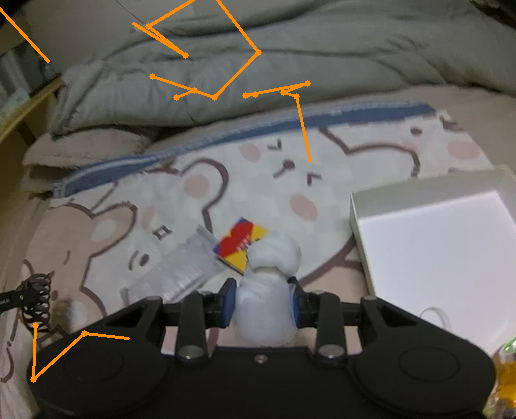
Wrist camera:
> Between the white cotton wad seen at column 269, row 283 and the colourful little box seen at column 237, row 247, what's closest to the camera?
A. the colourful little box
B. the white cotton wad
B
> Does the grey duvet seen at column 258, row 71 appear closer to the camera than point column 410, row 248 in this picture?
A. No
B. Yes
A
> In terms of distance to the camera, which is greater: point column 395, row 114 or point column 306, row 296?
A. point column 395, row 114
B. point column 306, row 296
A
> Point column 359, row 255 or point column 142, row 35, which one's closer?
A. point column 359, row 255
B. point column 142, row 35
A
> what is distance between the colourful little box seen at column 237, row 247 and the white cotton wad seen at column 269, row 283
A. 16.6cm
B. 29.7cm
A
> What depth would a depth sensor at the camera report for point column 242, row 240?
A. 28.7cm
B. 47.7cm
A
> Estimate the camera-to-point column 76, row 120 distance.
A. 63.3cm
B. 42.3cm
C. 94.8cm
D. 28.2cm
B
